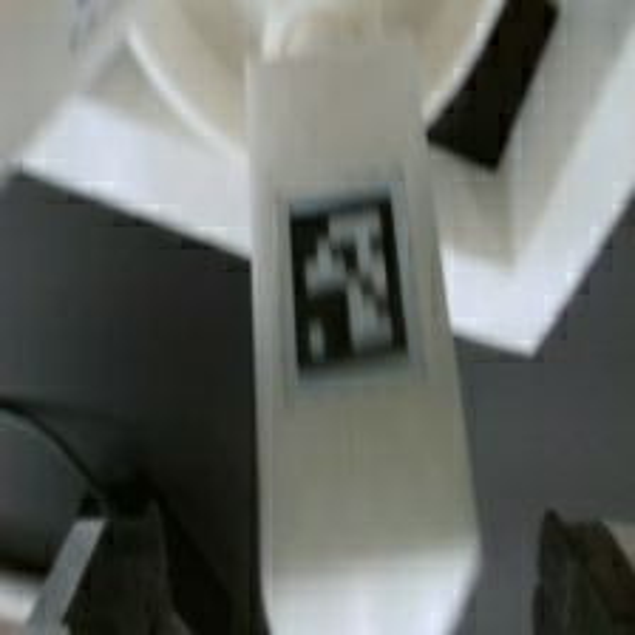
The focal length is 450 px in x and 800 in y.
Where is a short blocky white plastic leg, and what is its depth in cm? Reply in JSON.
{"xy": [355, 398], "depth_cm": 7.9}
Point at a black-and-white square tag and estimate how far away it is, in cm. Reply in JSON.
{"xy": [347, 279], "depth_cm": 8.4}
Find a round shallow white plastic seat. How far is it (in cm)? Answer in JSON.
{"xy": [157, 100], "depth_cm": 12.9}
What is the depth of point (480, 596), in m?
0.31
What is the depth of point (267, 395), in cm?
8.0
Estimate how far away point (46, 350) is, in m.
0.23
